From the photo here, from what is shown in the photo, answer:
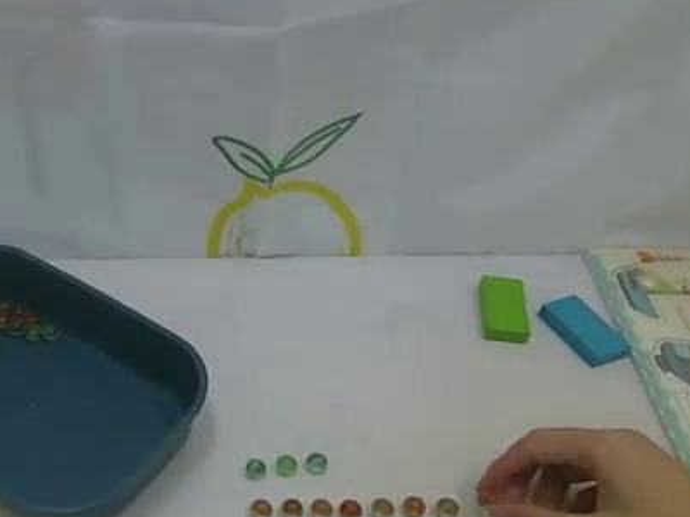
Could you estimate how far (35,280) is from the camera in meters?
0.603

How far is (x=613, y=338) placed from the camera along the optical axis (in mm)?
675

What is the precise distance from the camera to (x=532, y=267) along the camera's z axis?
0.728m

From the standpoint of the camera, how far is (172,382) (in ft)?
1.896

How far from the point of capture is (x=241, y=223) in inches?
26.06

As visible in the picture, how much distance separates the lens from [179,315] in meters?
0.631

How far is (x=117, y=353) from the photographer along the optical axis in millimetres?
590

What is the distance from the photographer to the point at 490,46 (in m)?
0.609

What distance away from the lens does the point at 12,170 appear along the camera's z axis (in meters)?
0.600
